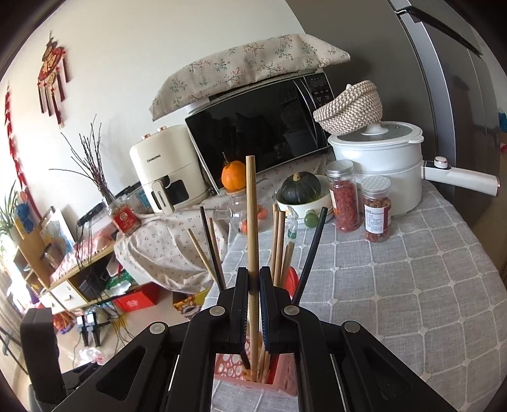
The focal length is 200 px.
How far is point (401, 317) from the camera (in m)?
0.196
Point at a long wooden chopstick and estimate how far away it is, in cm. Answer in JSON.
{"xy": [252, 229], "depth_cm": 12.3}
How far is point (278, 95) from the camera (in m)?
0.464
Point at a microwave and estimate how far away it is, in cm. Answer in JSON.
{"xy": [265, 119], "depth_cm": 49.8}
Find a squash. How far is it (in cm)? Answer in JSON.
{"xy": [300, 188], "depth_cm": 43.6}
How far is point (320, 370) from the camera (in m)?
0.045
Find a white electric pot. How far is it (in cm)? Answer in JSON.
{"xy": [386, 149], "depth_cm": 27.5}
